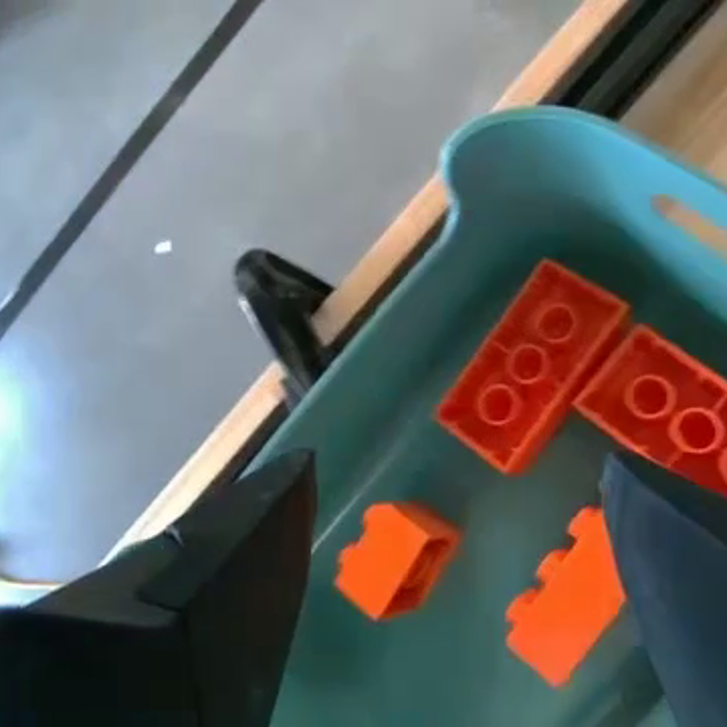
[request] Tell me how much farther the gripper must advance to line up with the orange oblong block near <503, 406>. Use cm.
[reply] 10.2
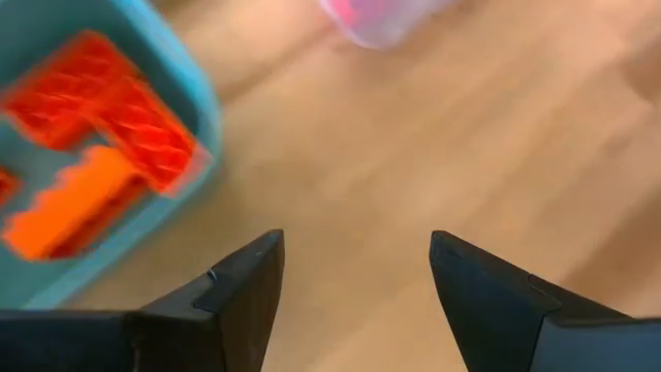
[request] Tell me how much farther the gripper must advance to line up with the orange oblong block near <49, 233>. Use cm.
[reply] 5.1
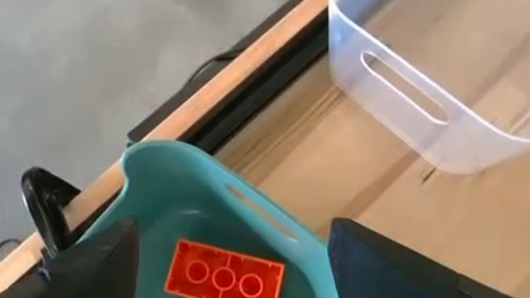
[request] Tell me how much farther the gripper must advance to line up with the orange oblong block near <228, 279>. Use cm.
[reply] 11.9
